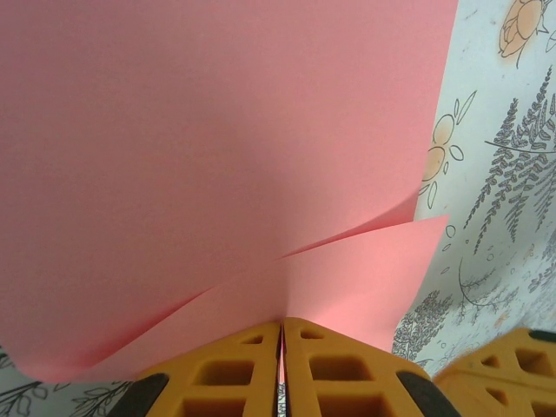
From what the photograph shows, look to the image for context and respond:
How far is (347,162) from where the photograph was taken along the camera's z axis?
0.258 ft

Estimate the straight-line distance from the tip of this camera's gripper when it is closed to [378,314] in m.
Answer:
0.045

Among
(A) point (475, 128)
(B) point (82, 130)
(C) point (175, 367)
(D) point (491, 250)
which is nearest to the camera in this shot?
(B) point (82, 130)

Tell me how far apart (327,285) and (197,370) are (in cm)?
4.2

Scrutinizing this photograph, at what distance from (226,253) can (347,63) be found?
4.4 centimetres

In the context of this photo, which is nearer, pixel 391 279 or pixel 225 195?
pixel 225 195

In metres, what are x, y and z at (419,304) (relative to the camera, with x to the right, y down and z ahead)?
(0.061, 0.040, 0.143)

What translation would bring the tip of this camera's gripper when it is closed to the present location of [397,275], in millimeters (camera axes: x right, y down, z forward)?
(40, -12, 23)

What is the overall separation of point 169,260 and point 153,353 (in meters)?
0.021

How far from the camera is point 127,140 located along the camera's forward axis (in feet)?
0.164

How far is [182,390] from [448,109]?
0.303 feet

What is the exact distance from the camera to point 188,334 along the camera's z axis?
7.2 centimetres

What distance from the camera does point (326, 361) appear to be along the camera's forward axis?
0.072 m

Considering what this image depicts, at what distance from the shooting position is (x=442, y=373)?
0.386 ft

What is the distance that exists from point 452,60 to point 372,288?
69mm

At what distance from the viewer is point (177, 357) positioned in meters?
0.070

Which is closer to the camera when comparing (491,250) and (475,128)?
(475,128)

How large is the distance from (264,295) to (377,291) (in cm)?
4.8

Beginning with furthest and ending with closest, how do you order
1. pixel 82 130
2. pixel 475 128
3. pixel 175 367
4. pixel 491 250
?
pixel 491 250, pixel 475 128, pixel 175 367, pixel 82 130

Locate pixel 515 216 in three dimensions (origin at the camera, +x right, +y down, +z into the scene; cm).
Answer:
(11.5, 0.4, 16.2)

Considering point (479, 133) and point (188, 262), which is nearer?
point (188, 262)

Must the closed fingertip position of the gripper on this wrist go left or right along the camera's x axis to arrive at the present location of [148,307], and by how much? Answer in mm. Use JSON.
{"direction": "left", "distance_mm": 26}

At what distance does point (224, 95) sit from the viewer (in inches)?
2.18

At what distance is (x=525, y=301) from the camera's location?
26.4 cm

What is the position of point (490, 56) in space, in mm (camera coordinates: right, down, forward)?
(59, -41, 92)

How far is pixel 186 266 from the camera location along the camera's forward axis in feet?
0.216

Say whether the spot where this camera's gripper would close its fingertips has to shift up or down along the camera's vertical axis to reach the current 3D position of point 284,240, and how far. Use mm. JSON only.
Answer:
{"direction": "up", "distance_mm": 28}
